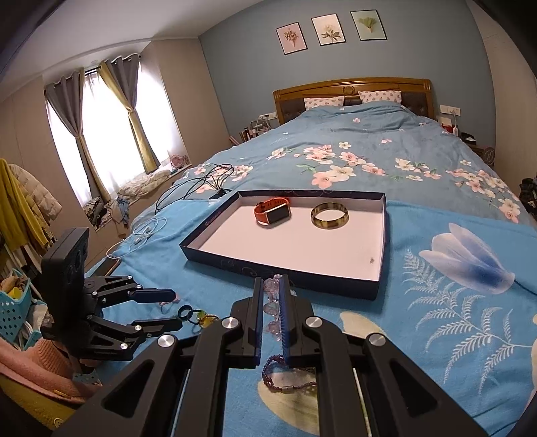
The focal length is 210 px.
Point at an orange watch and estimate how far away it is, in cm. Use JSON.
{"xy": [269, 211], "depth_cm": 34.6}
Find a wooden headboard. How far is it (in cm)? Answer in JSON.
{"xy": [416, 94], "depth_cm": 127.2}
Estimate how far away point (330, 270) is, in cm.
24.5
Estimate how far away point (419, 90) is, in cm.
123.6
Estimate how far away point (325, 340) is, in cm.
6.8
